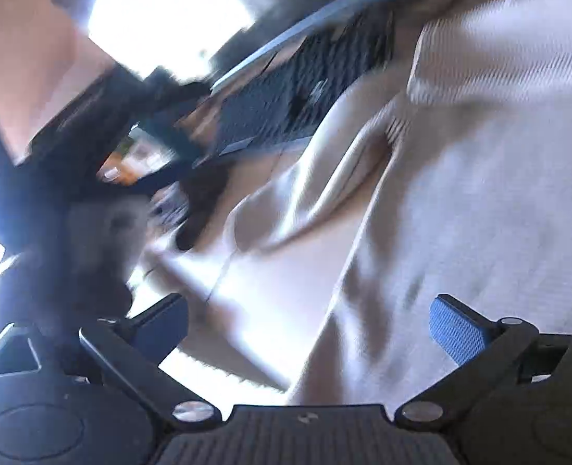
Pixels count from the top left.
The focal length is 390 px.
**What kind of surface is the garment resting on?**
It is resting on a light-coloured, flat surface that looks like a tabletop.

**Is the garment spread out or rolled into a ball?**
Spread out

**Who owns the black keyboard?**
The photo can't tell who owns the keyboard.

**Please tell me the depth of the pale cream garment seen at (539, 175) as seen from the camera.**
Depth: 19.3 centimeters.

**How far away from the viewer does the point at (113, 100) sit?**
The depth is 20.5 centimeters.

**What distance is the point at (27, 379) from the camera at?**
Approximately 5.8 centimeters.

